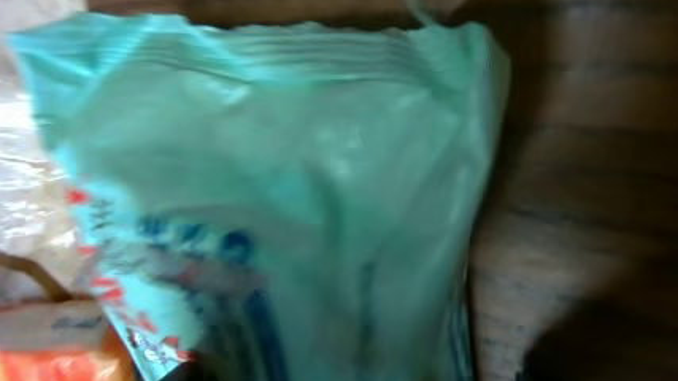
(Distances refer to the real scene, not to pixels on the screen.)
What is the Euclidean distance between point column 453, row 5 and point column 659, row 284? No need to be exact.
About 5 cm

Does point column 499, row 365 or point column 659, row 284 sit farther from the camera?
Point column 499, row 365

Compute the depth of point column 623, row 113 in camera coordinates. No need to be exact.
About 7 cm

how far point column 623, row 113 from point column 246, row 156
No need to be exact.
About 6 cm

Estimate depth: point column 453, row 5. No need to be exact.
About 7 cm

